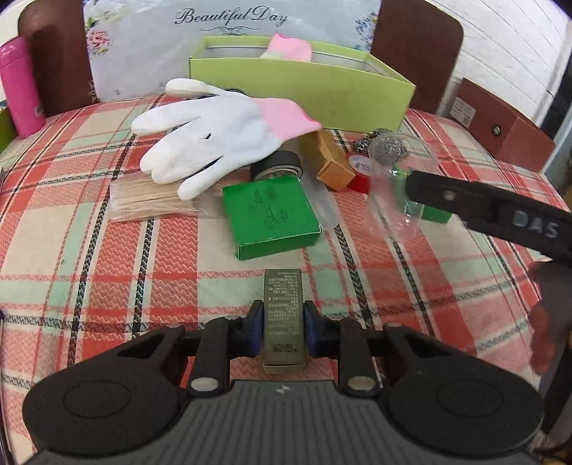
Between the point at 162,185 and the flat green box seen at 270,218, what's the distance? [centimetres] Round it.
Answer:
10cm
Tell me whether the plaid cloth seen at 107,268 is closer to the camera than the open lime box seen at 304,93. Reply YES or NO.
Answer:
YES
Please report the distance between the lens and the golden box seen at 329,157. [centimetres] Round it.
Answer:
22cm
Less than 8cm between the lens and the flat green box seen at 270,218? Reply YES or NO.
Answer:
NO
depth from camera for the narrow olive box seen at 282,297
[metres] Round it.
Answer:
0.14m
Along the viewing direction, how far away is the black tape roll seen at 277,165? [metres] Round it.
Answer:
0.22m
